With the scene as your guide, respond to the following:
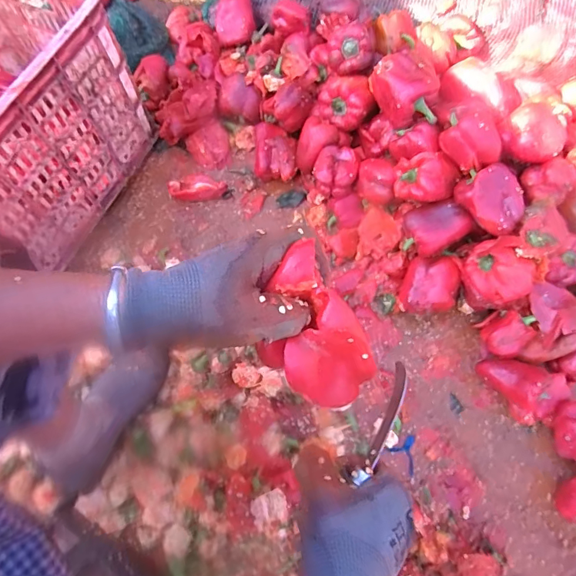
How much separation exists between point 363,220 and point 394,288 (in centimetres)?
13.5

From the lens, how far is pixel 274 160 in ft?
2.733

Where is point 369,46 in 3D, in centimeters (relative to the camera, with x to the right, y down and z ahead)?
(13.6, -40.5, 75.1)

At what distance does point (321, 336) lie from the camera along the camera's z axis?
30.3 cm

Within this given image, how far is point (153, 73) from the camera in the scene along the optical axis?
921 millimetres

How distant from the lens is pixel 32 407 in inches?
16.22

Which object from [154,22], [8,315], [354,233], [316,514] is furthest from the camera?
[154,22]

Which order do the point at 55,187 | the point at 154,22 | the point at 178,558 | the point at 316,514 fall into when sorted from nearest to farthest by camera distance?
the point at 316,514 < the point at 178,558 < the point at 55,187 < the point at 154,22

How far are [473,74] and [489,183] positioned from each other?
223mm

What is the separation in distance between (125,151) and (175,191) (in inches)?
4.74

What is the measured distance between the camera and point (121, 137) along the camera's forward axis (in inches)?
32.56

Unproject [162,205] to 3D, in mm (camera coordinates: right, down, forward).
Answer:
(-247, -163, 883)

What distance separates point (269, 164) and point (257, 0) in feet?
1.259

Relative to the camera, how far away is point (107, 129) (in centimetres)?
77.7

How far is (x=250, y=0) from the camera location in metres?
0.921

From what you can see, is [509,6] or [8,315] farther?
[509,6]

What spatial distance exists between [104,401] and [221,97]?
588 mm

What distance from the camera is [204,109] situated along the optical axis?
0.892 meters

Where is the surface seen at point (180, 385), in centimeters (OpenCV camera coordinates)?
(-17.0, 15.5, 70.9)

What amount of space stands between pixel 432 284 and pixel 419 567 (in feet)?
1.352

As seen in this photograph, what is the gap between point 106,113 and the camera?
29.92 inches

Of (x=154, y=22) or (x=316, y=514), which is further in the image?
(x=154, y=22)

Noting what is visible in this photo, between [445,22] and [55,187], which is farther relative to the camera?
[445,22]
